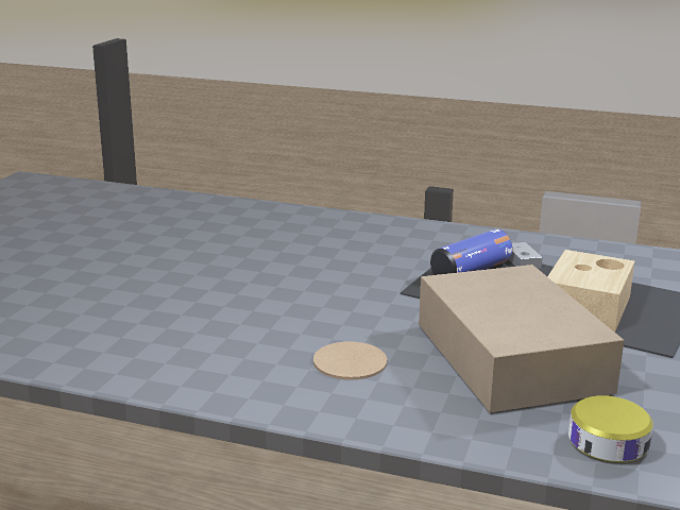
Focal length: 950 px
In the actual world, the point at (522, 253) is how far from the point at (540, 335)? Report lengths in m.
0.393 meters.
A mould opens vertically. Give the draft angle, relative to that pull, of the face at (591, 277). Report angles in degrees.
90°.
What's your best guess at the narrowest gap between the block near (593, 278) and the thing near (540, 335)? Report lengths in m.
0.007 meters.
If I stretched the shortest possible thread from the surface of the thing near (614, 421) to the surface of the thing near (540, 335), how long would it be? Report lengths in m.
0.041 meters.
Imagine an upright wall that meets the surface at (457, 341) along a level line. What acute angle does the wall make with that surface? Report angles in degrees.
0°.
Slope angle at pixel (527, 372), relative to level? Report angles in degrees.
90°.
